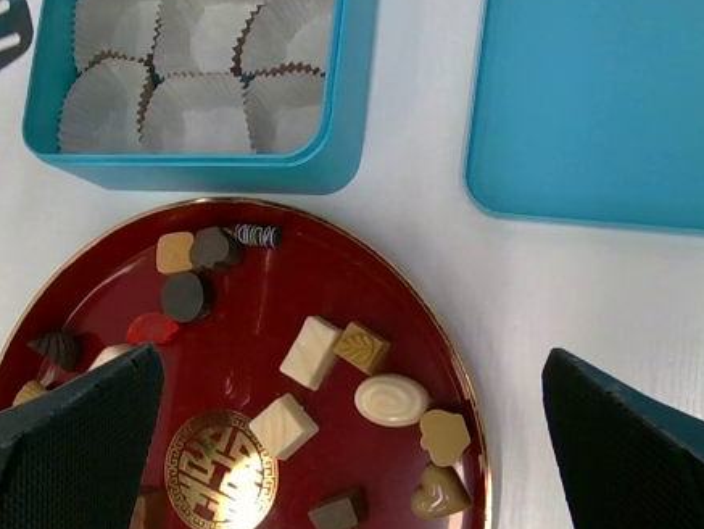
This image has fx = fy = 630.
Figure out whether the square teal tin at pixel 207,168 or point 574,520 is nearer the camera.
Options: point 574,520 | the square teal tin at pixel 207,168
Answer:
point 574,520
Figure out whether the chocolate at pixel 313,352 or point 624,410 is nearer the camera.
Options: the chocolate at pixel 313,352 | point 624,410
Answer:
point 624,410
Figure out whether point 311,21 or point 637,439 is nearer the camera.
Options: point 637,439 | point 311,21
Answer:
point 637,439
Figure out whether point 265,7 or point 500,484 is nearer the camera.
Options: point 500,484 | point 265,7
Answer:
point 500,484
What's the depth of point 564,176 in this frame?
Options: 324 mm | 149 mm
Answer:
324 mm
